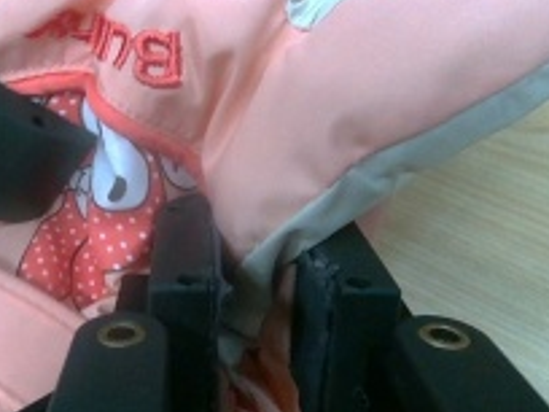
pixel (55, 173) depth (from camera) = 8.6 centimeters
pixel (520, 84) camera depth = 7.5 centimeters
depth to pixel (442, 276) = 18.4 centimeters
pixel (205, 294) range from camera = 7.1 centimeters
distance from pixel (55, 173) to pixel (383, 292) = 5.1 centimeters
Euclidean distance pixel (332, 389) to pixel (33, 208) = 5.3 centimeters
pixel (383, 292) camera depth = 7.8 centimeters
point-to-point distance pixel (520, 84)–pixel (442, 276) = 11.6 centimeters
